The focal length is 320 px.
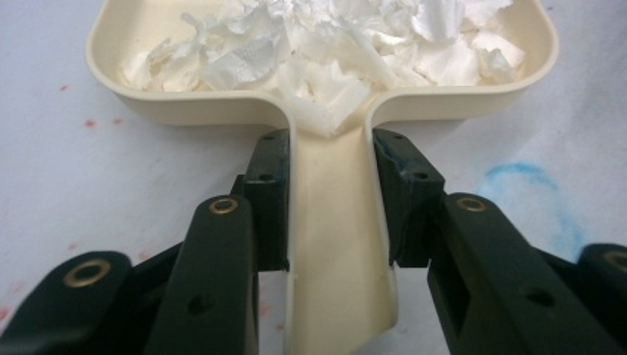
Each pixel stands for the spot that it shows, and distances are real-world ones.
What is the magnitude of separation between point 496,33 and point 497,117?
0.124 feet

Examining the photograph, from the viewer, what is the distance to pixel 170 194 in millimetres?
135

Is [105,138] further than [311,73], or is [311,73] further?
[105,138]

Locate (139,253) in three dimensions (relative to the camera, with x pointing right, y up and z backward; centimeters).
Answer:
(-7.0, -3.0, -12.8)

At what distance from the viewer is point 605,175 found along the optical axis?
137 millimetres

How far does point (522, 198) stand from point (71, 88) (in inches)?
8.16

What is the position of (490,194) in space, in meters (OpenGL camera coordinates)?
(0.075, -0.007, -0.135)

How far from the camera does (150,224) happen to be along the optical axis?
131mm

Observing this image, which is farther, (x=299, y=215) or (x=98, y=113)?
(x=98, y=113)

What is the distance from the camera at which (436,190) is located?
7.3cm

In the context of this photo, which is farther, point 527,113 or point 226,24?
point 527,113

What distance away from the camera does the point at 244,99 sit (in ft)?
0.318

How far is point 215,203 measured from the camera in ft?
0.239

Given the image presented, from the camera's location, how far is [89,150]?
0.140m

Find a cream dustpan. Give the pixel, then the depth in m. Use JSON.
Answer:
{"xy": [336, 187], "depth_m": 0.099}

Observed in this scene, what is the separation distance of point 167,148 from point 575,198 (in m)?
0.176

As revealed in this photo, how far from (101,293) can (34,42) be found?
0.544 ft

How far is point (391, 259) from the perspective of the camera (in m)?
0.083
